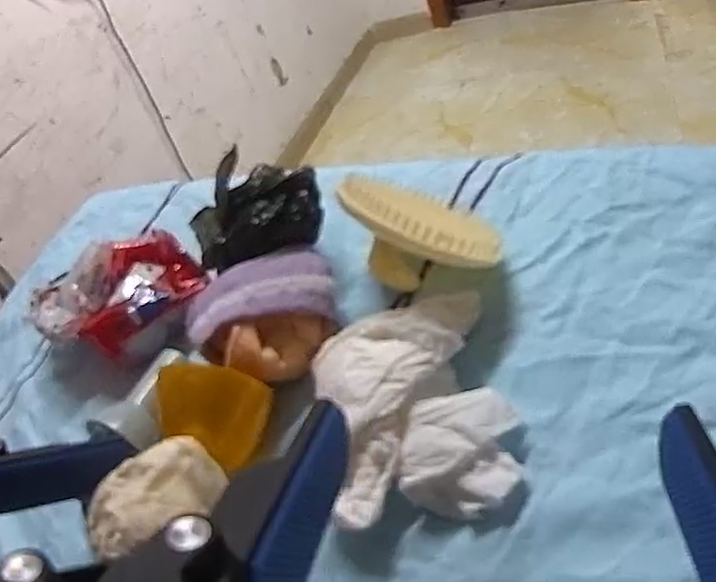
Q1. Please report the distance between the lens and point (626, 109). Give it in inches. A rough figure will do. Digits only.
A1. 60

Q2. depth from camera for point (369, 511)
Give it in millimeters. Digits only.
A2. 161

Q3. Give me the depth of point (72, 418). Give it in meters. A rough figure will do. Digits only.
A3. 0.27

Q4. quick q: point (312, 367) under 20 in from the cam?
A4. Yes

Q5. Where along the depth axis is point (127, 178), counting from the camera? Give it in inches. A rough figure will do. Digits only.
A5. 52

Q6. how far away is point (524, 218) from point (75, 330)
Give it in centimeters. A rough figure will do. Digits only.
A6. 21

